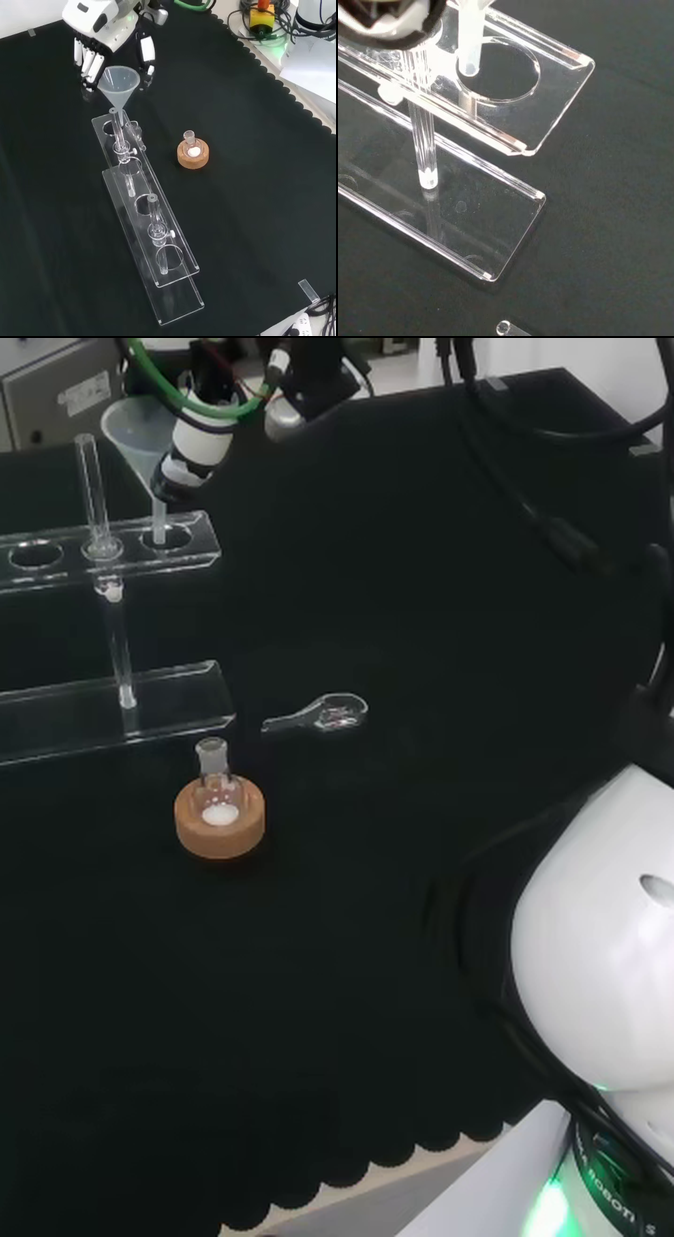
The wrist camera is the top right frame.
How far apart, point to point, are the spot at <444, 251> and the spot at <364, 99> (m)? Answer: Just about 0.182 m.
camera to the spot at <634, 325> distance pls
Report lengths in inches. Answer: Looks like 13.8 in.
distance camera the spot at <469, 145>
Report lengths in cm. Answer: Looks like 42.2 cm.
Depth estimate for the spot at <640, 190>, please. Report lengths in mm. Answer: I'd say 416 mm.
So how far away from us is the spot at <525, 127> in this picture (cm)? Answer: 21.2 cm or so.
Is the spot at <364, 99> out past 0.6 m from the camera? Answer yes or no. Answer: no
